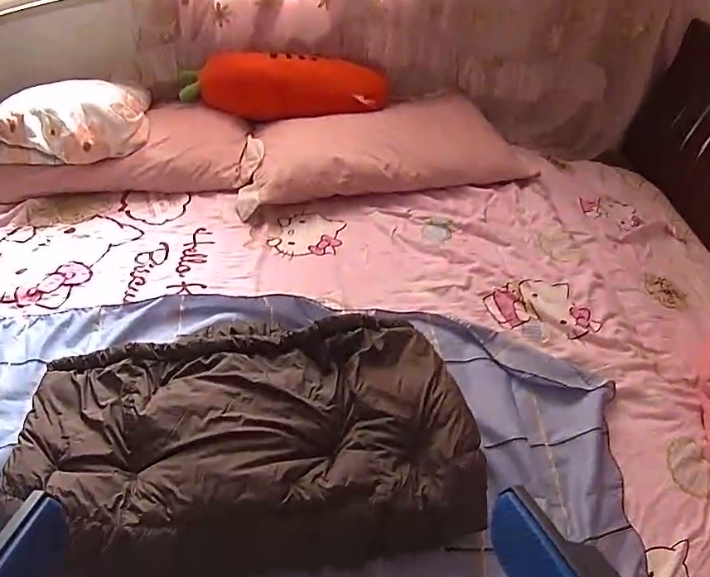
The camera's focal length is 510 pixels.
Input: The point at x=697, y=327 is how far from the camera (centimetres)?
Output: Maybe 93.8 centimetres.
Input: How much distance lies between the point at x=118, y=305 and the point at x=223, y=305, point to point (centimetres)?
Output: Around 19.2 centimetres.
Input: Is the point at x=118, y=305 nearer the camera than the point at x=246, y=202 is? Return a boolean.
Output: true
